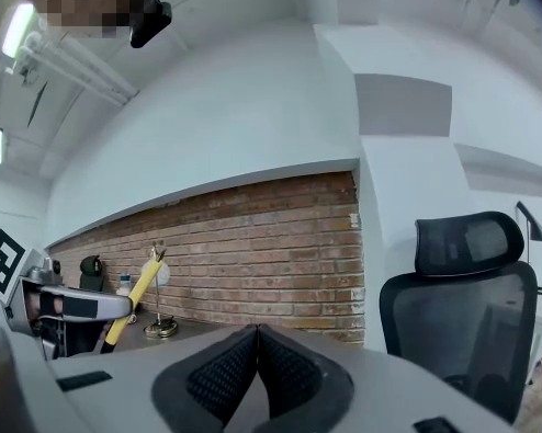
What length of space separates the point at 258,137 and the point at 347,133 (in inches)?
14.20

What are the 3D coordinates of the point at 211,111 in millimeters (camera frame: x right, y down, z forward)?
(-309, -574, 801)

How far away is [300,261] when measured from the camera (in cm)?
66.8

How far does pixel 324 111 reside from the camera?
25.78 inches

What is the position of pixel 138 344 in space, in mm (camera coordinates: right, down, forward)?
(-503, 470, 400)

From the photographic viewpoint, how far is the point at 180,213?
0.874m

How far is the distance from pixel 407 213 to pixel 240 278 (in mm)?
692

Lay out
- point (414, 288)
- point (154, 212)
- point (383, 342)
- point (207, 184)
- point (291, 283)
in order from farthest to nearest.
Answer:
1. point (154, 212)
2. point (207, 184)
3. point (291, 283)
4. point (383, 342)
5. point (414, 288)

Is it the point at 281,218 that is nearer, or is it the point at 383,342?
the point at 383,342

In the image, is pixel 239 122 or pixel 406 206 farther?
pixel 239 122

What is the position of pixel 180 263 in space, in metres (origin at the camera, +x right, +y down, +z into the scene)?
(-0.493, 0.247, 0.800)

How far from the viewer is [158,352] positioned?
0.170 ft

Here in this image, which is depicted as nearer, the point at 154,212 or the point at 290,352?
the point at 290,352

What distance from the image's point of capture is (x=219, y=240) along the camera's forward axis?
77.6cm

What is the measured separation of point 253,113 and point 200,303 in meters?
0.963

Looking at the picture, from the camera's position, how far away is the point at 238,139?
0.713 metres

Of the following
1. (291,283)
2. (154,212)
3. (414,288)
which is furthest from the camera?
(154,212)

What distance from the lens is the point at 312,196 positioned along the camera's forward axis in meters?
0.724

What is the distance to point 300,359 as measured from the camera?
6.1 cm

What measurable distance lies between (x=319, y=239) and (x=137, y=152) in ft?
4.036

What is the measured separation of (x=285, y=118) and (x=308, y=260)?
0.614 meters

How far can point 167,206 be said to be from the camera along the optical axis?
2.993 ft

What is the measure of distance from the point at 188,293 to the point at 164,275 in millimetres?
190
